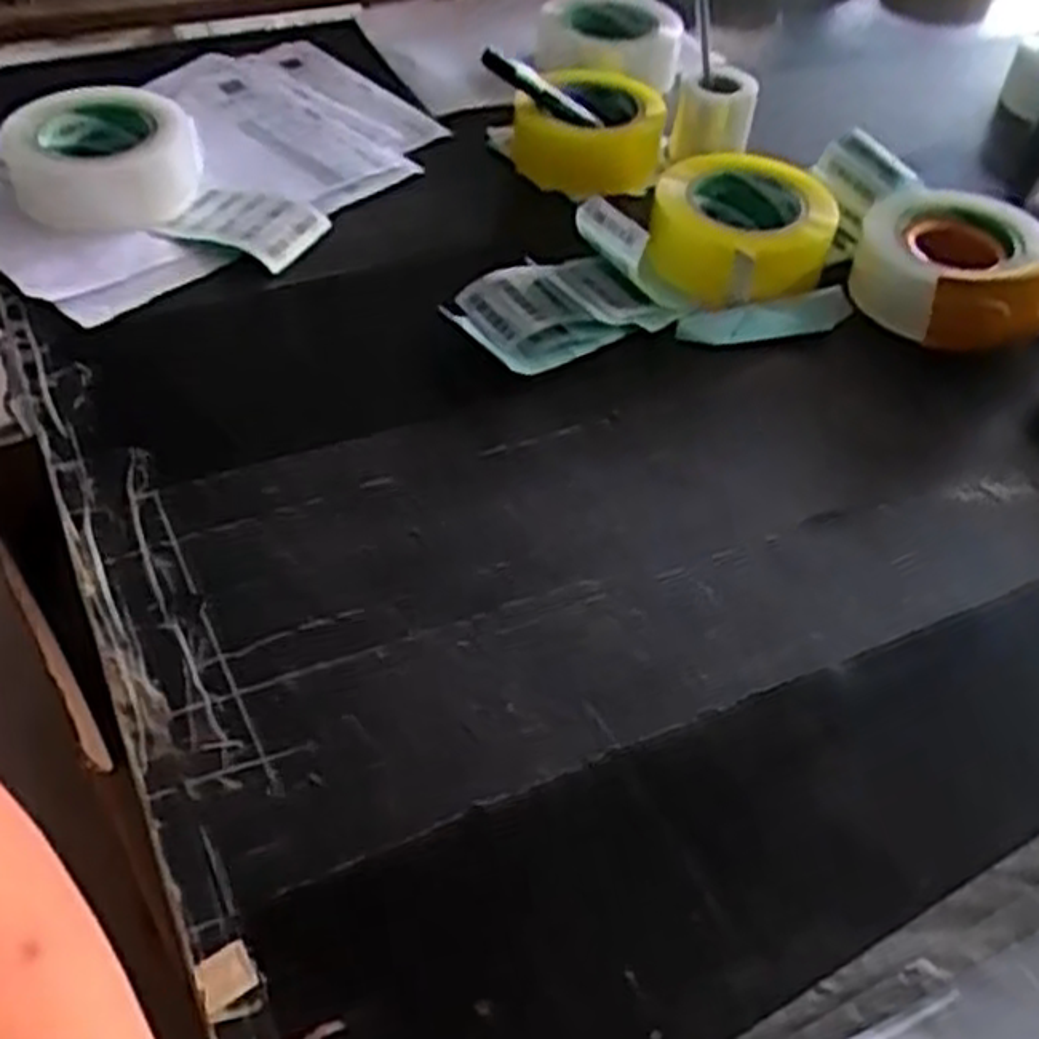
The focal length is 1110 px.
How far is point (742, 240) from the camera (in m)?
0.717
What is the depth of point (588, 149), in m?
0.803
